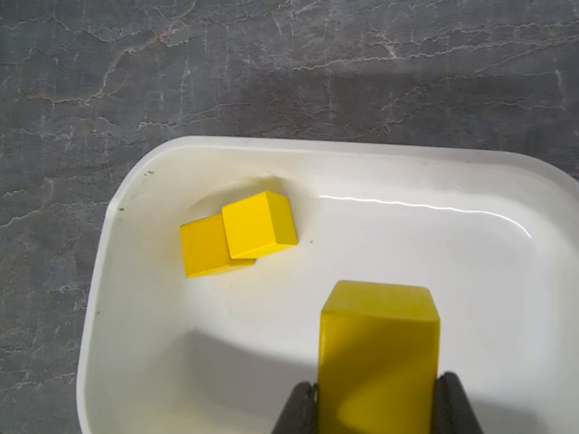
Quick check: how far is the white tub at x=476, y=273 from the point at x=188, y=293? roughly 18.8 cm
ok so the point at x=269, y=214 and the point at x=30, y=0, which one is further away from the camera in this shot the point at x=30, y=0
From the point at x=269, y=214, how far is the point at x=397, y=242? roughly 7.7 cm
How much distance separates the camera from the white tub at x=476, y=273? roughly 19.6 cm
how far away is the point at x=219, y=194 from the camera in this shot roughly 26.6 cm
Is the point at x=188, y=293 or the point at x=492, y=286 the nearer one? the point at x=492, y=286
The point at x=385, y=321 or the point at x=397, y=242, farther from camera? the point at x=397, y=242
